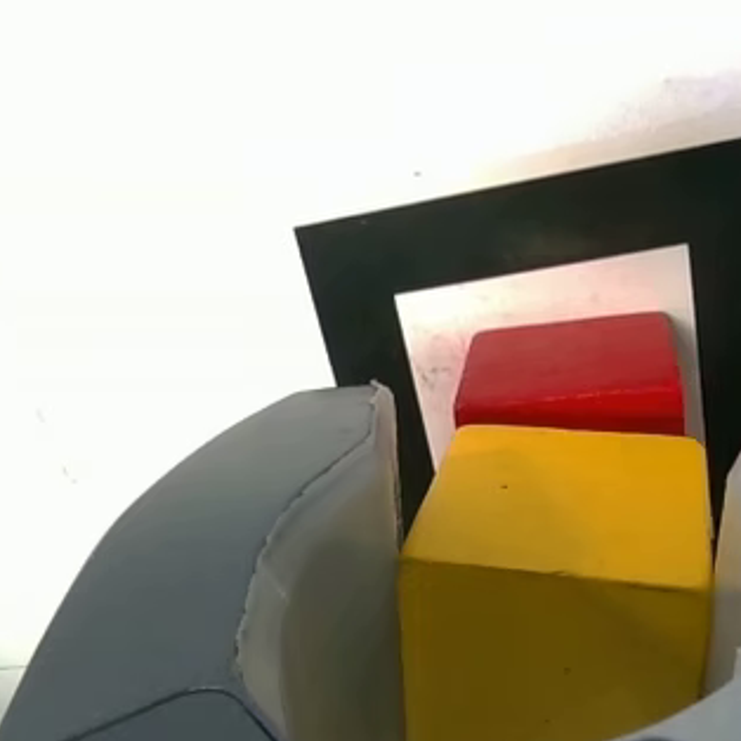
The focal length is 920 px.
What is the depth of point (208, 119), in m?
0.189
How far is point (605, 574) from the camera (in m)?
0.118
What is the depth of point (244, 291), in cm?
20.6
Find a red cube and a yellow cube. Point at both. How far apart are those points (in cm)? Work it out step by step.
Red cube: at (572, 369), depth ≈ 17.1 cm
Yellow cube: at (548, 598), depth ≈ 12.1 cm
Offset in the image plane ≈ 3.8 cm
Depth offset = 17.1 - 12.1 = 5.0 cm
Straight-line distance = √(offset in the image plane² + depth offset²) = √(3.8² + 5.0²) = 6.3 cm
